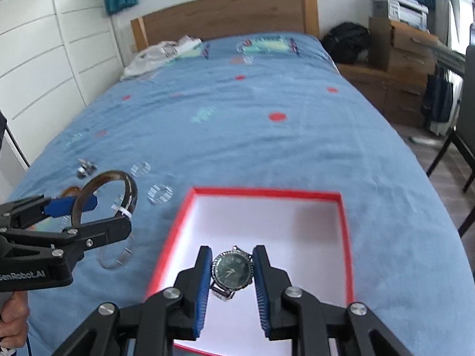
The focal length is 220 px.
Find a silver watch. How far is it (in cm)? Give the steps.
Position in the image: (232, 267)
Opposite edges: (217, 255), (243, 288)
Apparent size = sqrt((243 - 217)^2 + (288 - 255)^2) = 42 px
Physical size: about 2.2 cm
Distance = focal length * physical size / apparent size = 220 * 2.2 / 42 = 11.5 cm
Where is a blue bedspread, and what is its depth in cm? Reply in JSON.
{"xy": [253, 111], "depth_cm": 53.3}
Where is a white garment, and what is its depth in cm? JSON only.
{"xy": [157, 55], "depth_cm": 120.8}
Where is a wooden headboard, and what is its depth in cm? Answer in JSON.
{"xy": [238, 14], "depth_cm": 123.2}
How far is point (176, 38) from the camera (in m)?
1.424
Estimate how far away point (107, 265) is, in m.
0.272
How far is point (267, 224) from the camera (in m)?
0.285
